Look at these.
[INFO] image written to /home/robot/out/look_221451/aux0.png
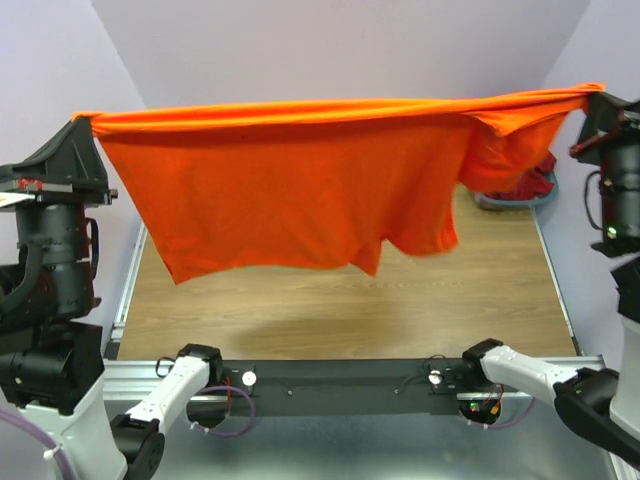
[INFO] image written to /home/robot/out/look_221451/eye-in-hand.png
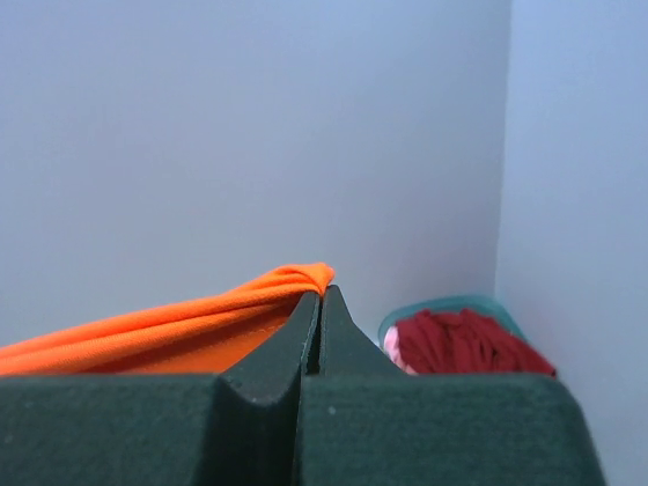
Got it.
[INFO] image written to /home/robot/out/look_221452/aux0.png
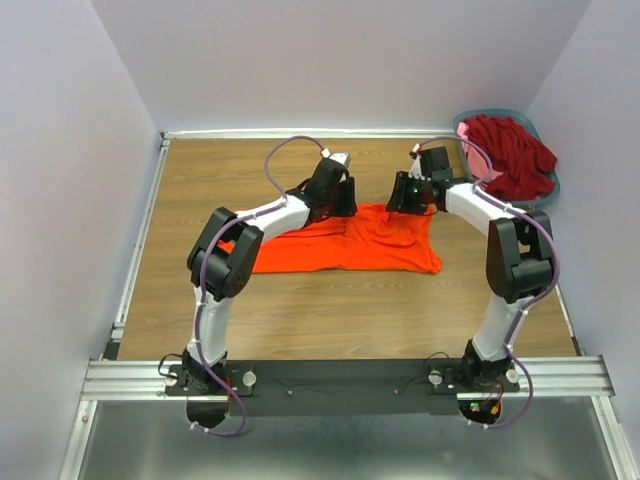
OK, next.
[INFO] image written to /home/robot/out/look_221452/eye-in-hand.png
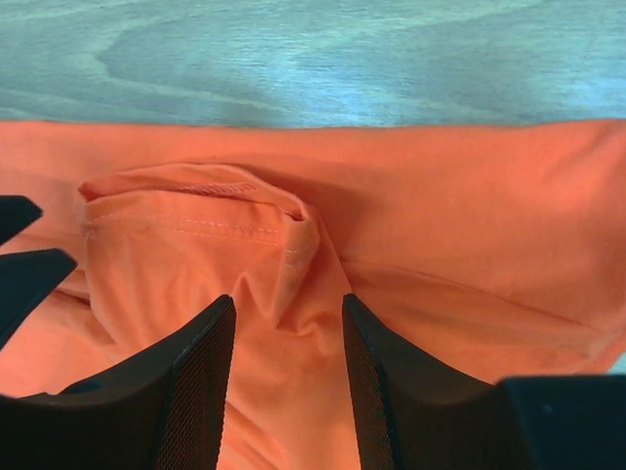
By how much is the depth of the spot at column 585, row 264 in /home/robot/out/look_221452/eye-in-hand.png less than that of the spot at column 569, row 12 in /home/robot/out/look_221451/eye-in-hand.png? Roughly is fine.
36 cm.
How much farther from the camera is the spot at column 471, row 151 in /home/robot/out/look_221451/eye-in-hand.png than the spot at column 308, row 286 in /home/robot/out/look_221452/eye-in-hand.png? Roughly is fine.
54 cm.
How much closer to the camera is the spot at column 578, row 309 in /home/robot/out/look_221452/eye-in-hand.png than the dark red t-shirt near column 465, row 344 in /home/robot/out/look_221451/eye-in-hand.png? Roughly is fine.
61 cm.
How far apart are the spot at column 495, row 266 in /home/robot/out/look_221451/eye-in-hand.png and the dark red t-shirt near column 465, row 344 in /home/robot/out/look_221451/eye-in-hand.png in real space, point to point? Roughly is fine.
Approx. 18 cm.
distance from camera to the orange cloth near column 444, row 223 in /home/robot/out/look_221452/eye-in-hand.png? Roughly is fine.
Approx. 17 cm.
